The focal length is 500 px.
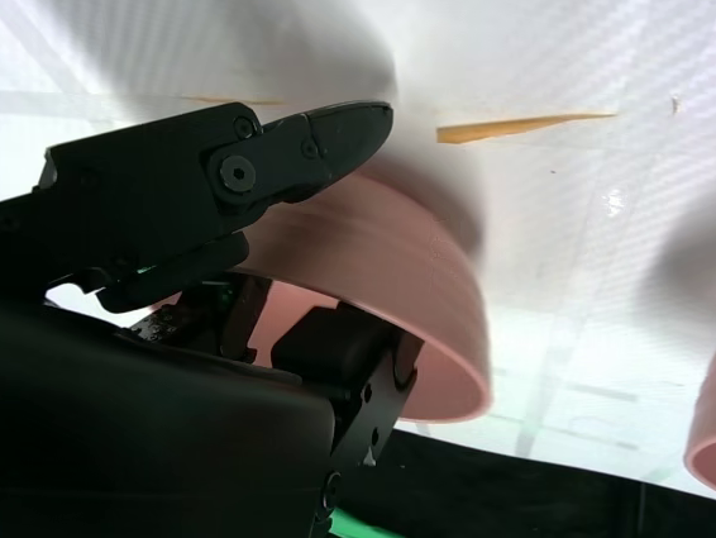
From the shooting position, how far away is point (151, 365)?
0.065 m

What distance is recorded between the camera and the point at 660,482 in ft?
1.286

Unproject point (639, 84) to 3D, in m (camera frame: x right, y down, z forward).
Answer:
(0.065, -0.043, 0.117)

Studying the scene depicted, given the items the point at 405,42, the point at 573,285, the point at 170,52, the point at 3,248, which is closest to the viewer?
the point at 3,248

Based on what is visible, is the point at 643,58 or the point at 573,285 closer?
the point at 643,58

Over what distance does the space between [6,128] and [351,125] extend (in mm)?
192

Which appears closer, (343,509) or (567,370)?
(567,370)

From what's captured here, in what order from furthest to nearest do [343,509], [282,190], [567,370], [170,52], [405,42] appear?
[343,509] > [567,370] > [170,52] > [405,42] > [282,190]

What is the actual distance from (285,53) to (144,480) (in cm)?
11.6

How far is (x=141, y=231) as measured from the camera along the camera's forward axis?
0.253 feet

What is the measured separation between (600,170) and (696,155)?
0.074ft

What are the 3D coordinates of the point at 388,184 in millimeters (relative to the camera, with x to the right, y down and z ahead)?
(11, -29, 175)

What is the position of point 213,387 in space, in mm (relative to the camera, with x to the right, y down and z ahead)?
(-21, 17, 71)

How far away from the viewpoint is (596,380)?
0.862 ft

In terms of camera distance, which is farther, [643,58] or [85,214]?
[643,58]

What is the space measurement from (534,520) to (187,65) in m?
0.717

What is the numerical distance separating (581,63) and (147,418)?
11.7 centimetres

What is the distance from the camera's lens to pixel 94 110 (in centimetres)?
18.7

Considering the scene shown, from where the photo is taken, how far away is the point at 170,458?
0.065 metres

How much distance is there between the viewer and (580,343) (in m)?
0.233

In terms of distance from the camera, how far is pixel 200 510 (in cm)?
6.8

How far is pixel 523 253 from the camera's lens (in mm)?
187

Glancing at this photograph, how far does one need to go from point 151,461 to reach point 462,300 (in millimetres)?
96
